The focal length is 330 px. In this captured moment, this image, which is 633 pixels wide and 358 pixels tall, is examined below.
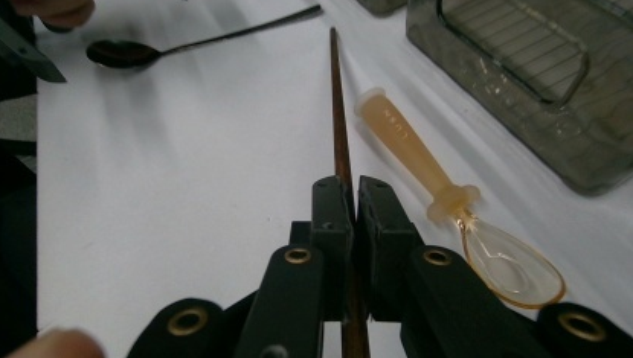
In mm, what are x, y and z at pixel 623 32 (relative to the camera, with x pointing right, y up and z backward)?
(97, 46, -105)

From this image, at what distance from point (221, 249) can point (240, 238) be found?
0.011m

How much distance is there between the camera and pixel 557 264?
0.459 ft

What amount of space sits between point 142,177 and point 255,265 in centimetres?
10.0

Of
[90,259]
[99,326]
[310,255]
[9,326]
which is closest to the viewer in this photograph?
[310,255]

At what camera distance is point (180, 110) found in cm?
23.0

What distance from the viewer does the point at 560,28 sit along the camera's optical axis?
0.122 meters

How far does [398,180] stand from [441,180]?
0.023 m

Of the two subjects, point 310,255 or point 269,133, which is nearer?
point 310,255

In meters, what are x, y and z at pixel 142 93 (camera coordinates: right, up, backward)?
(-0.131, 0.064, -0.247)

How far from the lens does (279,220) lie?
175 millimetres

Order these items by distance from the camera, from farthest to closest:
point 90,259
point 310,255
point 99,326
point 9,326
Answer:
point 9,326, point 90,259, point 99,326, point 310,255

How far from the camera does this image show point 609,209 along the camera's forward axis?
14.7cm

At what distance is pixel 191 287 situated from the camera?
16.5 cm

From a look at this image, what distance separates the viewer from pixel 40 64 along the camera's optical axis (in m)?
0.160

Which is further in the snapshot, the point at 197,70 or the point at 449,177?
the point at 197,70

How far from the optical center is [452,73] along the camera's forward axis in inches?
7.64

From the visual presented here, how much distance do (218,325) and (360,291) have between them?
0.133 ft

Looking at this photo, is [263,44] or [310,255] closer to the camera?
[310,255]

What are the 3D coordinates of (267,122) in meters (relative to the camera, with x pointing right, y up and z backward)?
(-0.031, 0.036, -0.209)

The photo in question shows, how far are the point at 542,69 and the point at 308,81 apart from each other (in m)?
0.131

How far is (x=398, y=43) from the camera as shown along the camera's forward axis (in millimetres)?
223

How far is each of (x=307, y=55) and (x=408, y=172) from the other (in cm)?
11.7
